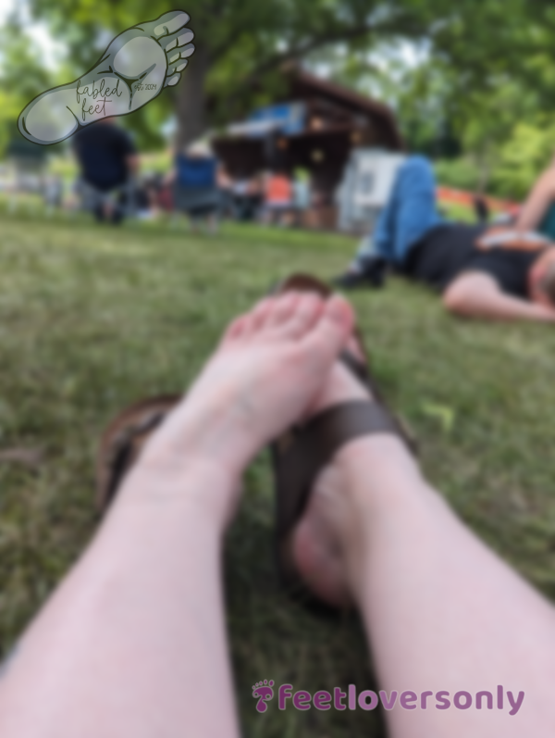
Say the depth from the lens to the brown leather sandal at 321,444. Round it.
0.56 meters.
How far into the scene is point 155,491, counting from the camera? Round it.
0.46 meters.
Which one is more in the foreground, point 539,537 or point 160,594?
Point 160,594.
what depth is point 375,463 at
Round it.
0.51 meters.
